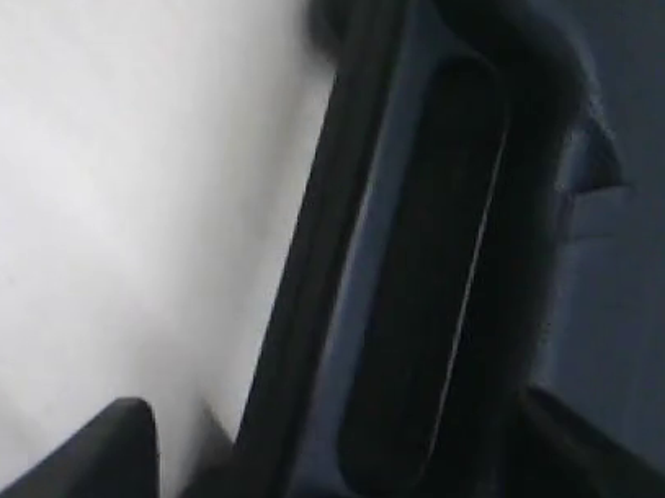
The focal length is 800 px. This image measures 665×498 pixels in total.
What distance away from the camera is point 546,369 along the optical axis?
0.174 m

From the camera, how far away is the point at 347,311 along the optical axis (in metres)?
0.164

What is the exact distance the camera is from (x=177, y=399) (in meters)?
0.191

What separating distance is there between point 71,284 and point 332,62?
98 millimetres

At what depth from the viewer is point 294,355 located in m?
0.163

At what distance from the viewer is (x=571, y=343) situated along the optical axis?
0.590 feet

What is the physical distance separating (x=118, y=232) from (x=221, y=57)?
53mm

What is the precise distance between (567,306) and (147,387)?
3.82 inches

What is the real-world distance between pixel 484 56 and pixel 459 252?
0.148 ft

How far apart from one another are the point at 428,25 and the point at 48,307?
103mm

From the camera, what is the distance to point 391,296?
17.3 cm

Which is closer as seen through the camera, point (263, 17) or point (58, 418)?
point (58, 418)

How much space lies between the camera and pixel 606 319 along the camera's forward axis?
0.189 m

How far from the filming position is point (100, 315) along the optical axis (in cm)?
17.9

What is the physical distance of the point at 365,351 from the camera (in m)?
0.168

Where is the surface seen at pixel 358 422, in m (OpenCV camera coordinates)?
(0.005, 0.036, 0.167)

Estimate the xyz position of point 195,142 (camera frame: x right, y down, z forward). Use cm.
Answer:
(-3.4, -2.6, 19.7)

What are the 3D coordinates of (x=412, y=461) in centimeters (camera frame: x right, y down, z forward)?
(1.7, 4.6, 17.4)

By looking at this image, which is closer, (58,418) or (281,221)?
(58,418)

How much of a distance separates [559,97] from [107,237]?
4.17 inches

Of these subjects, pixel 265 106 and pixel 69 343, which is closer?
pixel 69 343
